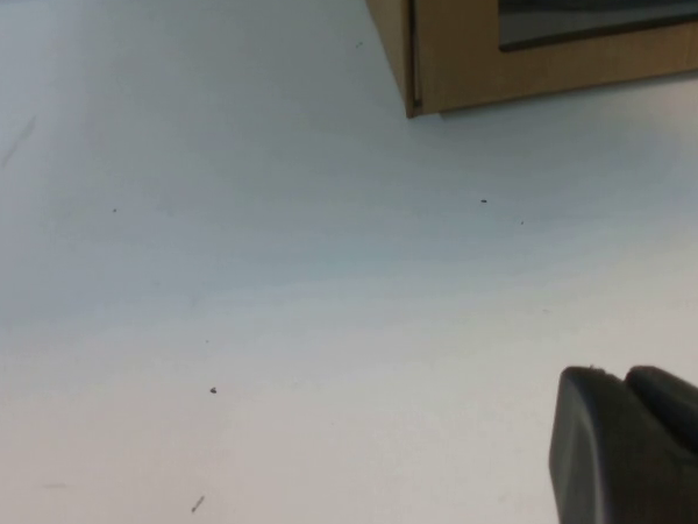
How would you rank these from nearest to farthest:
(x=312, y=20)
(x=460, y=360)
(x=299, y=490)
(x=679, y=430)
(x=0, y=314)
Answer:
1. (x=679, y=430)
2. (x=299, y=490)
3. (x=460, y=360)
4. (x=0, y=314)
5. (x=312, y=20)

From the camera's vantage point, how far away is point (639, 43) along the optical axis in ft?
1.46

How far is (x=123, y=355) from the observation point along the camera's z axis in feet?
1.09

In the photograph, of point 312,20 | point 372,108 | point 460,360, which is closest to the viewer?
point 460,360

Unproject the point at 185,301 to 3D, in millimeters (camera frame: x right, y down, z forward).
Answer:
(-83, 20, 359)

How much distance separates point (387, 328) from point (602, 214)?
0.13 meters

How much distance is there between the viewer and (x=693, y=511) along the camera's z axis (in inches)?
3.01

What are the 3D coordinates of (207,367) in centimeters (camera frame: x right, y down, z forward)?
(-6.4, 4.8, 32.1)

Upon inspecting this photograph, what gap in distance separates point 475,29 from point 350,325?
0.687 ft

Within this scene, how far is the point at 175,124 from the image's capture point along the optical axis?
509mm

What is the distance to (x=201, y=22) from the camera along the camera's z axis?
65.5 cm

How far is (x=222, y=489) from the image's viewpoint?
27.0cm

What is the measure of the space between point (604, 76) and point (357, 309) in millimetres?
242

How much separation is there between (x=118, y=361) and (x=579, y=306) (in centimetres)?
21.4

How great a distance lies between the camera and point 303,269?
36.6cm

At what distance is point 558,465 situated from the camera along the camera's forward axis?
11.4 centimetres

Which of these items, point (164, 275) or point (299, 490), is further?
point (164, 275)

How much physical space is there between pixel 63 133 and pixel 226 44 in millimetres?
163

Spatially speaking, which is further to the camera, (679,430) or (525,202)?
(525,202)

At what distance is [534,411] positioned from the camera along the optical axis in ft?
0.92

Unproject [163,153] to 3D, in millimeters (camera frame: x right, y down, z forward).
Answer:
(-125, -74, 480)

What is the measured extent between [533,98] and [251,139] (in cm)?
18.8

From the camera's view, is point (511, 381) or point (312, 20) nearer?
point (511, 381)
